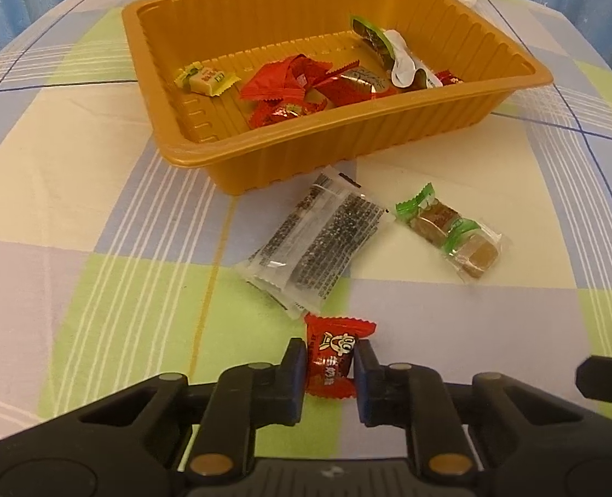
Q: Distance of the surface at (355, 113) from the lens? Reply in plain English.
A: Seen from the camera, the surface at (355, 113) lies at a depth of 19.5 centimetres.
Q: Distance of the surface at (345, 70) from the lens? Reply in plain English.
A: Seen from the camera, the surface at (345, 70) lies at a depth of 28.2 centimetres.
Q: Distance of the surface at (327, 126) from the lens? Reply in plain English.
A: Seen from the camera, the surface at (327, 126) lies at a depth of 18.9 centimetres.
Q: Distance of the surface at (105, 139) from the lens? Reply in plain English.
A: Seen from the camera, the surface at (105, 139) lies at a depth of 27.0 centimetres.
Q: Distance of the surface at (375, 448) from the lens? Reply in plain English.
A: Seen from the camera, the surface at (375, 448) lies at a depth of 16.5 centimetres.
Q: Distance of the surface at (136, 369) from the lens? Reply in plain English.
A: Seen from the camera, the surface at (136, 369) lies at a depth of 18.0 centimetres.
